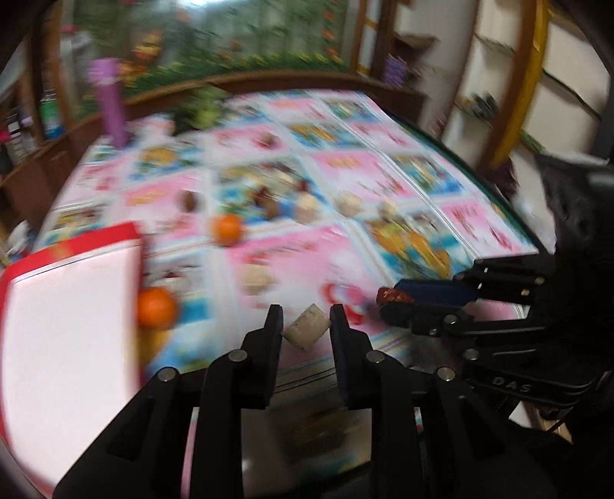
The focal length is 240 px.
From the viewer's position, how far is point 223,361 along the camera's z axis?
0.231 feet

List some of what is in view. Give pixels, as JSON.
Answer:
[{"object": "red box", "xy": [69, 307]}]

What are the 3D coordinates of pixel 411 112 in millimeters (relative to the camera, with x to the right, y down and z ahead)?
(774, -1013, 1350)

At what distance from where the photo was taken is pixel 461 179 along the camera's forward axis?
37.4 centimetres

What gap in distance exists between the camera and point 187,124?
37.3cm

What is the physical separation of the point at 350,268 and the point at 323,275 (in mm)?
27

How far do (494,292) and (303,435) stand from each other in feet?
0.528

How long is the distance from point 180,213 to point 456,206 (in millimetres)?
386

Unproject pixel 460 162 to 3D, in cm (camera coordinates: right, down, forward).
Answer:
(35.0, -20.4, 41.6)

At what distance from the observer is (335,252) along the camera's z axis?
22.6cm

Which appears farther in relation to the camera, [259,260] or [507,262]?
[259,260]

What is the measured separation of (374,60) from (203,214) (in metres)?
1.735

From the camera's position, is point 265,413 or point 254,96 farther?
point 254,96

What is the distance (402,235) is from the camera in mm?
251

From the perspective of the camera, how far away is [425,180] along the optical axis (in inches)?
13.48

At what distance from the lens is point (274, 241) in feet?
0.751

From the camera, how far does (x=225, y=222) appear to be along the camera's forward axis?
20.1 cm
